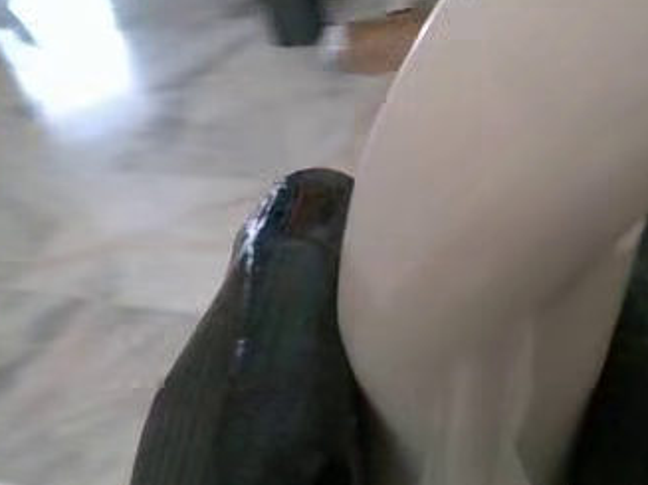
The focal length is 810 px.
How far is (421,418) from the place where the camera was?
0.062 m

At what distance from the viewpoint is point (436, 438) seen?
0.063m

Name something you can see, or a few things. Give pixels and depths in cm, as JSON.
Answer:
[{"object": "cream dustpan handle", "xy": [635, 52], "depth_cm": 6.1}]

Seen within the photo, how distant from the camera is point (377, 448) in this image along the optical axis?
0.067 meters

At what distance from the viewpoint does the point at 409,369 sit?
60mm

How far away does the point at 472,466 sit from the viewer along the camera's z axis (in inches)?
2.58

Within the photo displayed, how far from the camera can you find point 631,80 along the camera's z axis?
6.2 centimetres

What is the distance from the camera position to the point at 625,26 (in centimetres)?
6.1

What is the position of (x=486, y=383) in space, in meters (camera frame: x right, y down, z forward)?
(0.012, 0.010, 0.059)

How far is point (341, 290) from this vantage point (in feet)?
0.211
